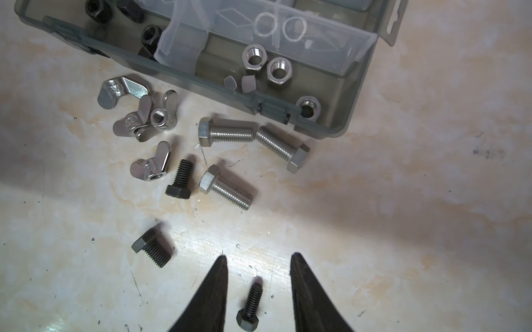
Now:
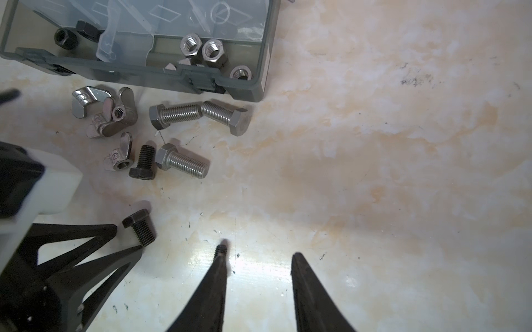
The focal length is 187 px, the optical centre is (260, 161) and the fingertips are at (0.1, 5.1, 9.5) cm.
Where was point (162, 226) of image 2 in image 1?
[191, 250]
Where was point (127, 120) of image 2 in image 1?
[165, 126]
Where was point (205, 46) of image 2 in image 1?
[271, 63]
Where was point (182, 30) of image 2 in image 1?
[246, 37]
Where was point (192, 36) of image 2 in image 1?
[258, 47]
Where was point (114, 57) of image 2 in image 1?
[170, 58]
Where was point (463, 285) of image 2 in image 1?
out of view
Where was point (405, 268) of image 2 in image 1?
out of view
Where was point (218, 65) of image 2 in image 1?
[281, 87]
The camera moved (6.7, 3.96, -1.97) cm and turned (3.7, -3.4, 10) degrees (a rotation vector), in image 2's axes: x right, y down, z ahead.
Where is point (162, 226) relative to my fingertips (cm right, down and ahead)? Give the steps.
In image 1: (191, 250)
Lens distortion: small
Without the rotation = (191, 250) rotated by (-3.7, 3.4, -10) degrees = (219, 274)
Shift in x = 219 - 162 = 57 px
Pixels from centre = 219 - 260 = -41 px
Depth = (focal length * move right - pixels from centre * move ahead) / shift = (187 * 6.7 - (-41) * (-1.97)) / 57 = (1252.9 - 80.77) / 57 = 1172.13 / 57 = 20.6 cm
Right of the camera ~ -10.9 cm
Down from the camera ~ 6.7 cm
From the fingertips = (right, down, depth) - fingertips = (-10.9, 6.7, 20.6) - (0.1, 5.1, 9.5) = (-11.0, 1.6, 11.1) cm
Between the fingers? no
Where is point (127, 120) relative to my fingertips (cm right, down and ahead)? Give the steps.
In image 1: (165, 126)
Lens distortion: small
Without the rotation = (165, 126) rotated by (-3.7, 3.4, -10) degrees = (176, 155)
Shift in x = 176 - 127 = 49 px
Pixels from centre = 176 - 260 = -84 px
Depth = (focal length * move right - pixels from centre * move ahead) / shift = (187 * 6.7 - (-84) * (-1.97)) / 49 = (1252.9 - 165.48) / 49 = 1087.42 / 49 = 22.2 cm
Right of the camera ~ -15.9 cm
Down from the camera ~ -4.5 cm
From the fingertips = (right, down, depth) - fingertips = (-15.9, -4.5, 22.2) - (0.1, 5.1, 9.5) = (-16.0, -9.6, 12.7) cm
Between the fingers? no
